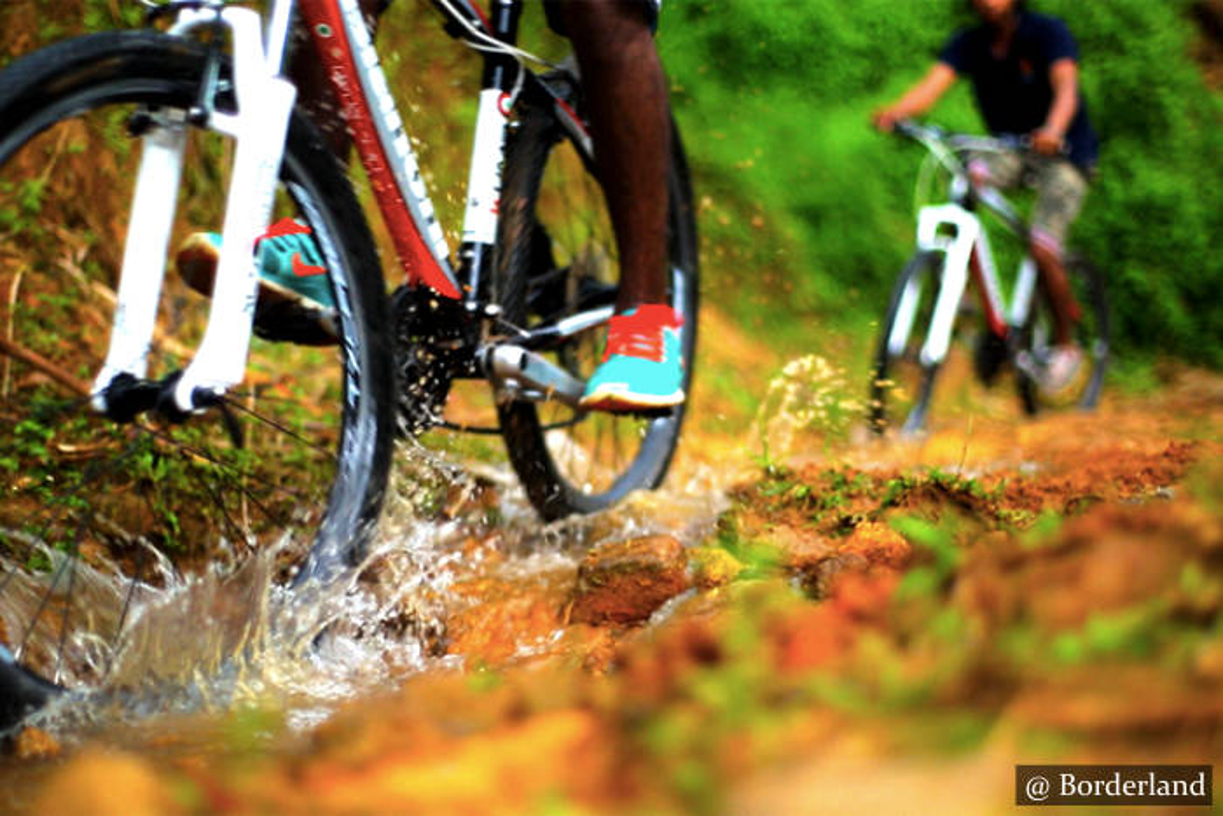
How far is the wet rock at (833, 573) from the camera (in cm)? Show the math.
Edges: (805, 591), (860, 555)
Physical size ≈ 10.9 cm
Apparent size = √((860 - 805)² + (591 - 555)²) = 66 px
Focal length ≈ 1330 px
Distance = focal length · physical size / apparent size = 1330 · 10.9 / 66 = 219.7 cm
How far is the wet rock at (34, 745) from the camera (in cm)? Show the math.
Edges: (9, 750), (59, 744)
Physical size ≈ 6.0 cm
Apparent size = √((59 - 9)² + (750 - 744)²) = 50 px
Distance = focal length · physical size / apparent size = 1330 · 6.0 / 50 = 159.6 cm
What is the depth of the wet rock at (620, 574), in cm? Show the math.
Edges: (571, 592), (690, 572)
Physical size ≈ 22.5 cm
Apparent size = √((690 - 571)² + (592 - 572)²) = 121 px
Distance = focal length · physical size / apparent size = 1330 · 22.5 / 121 = 247.3 cm
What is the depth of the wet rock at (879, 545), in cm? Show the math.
Edges: (850, 533), (910, 557)
Physical size ≈ 12.1 cm
Apparent size = √((910 - 850)² + (557 - 533)²) = 65 px
Distance = focal length · physical size / apparent size = 1330 · 12.1 / 65 = 247.6 cm
